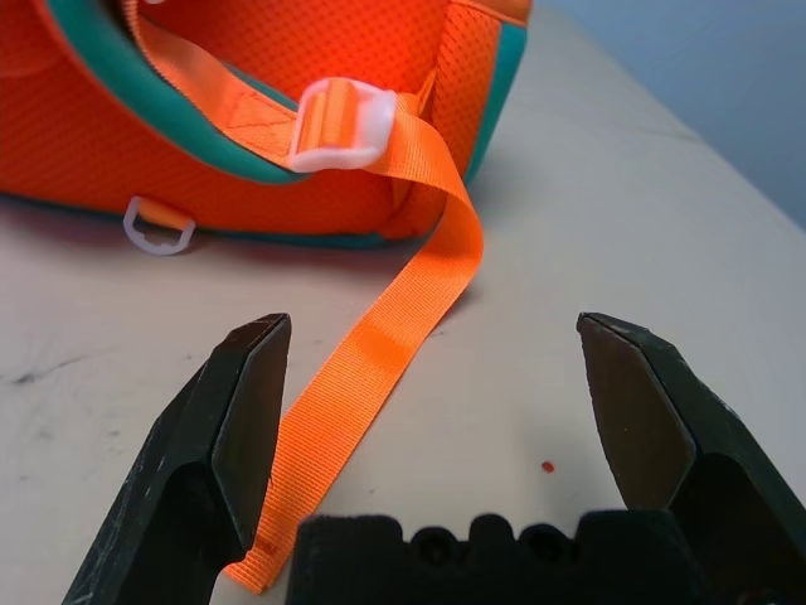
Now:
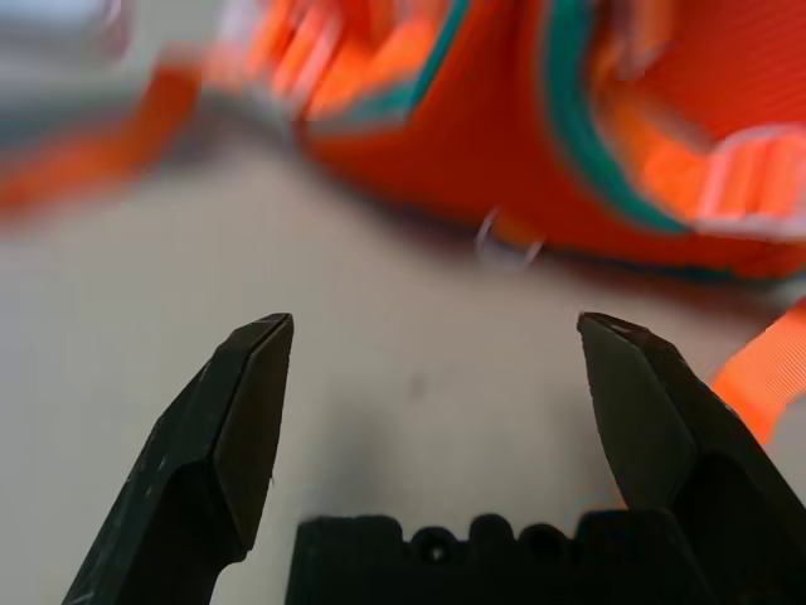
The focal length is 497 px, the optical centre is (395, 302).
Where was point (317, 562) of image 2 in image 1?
on the gripper
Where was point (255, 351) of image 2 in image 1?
on the gripper
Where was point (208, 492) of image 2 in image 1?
on the gripper
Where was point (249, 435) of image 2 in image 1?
on the gripper
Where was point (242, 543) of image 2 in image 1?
on the gripper
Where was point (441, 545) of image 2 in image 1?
on the gripper
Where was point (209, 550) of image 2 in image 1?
on the gripper
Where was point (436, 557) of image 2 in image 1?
on the gripper
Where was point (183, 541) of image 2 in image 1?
on the gripper
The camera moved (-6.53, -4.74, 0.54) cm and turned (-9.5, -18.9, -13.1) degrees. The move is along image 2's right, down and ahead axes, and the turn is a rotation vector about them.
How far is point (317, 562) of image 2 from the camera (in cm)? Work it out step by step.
Same point in image 1: it moves with the camera, so can't triangulate
Depth: about 6.0 cm
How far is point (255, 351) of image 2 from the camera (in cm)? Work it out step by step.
Same point in image 1: it moves with the camera, so can't triangulate
Depth: about 9.7 cm
